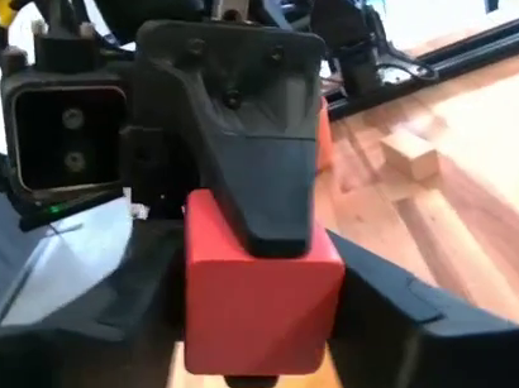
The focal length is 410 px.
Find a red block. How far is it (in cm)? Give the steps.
Position in the image: (261, 300)
Edge pixels: (186, 282), (341, 282)
Size in pixels = 341 - 186 = 155 px
Real size: about 3.0 cm
Distance = focal length * real size / size in pixels = 410 * 3.0 / 155 = 7.9 cm
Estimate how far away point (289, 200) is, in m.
0.084
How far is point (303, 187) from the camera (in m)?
0.087
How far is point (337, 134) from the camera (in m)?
0.575
